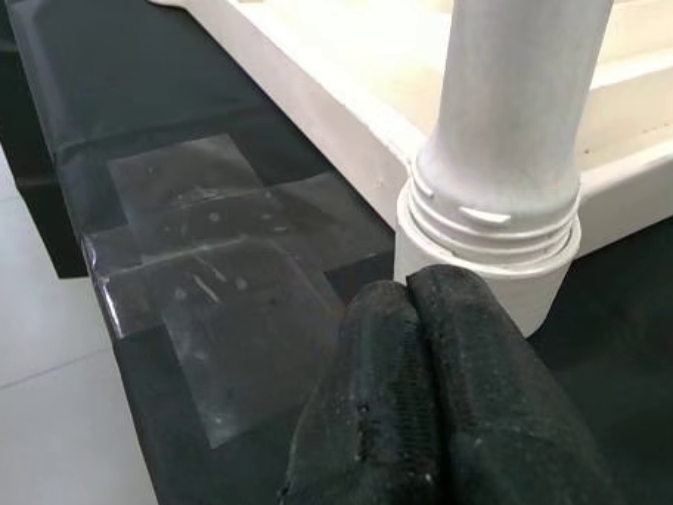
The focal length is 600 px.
| the point at 502,174 distance from viewpoint | 0.145 metres. |
| measured depth of the point at 351,276 | 0.227 metres. |
| line length the point at 281,220 to the point at 388,139 | 0.061 metres. |
| measured depth of the point at 388,139 | 0.216 metres. |
| further back: the point at 228,239 or the point at 474,65 | The point at 228,239. |
| the point at 281,220-the point at 230,445 closer to camera | The point at 230,445. |
